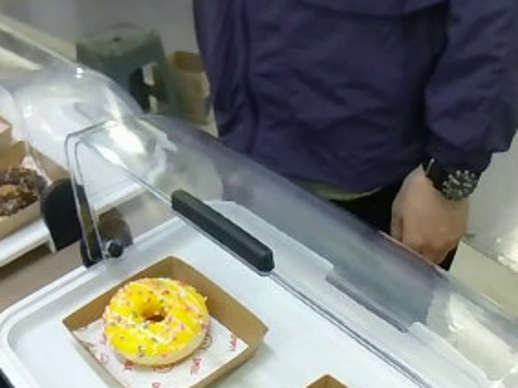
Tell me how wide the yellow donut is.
9.3 cm
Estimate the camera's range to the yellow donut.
60.0 cm
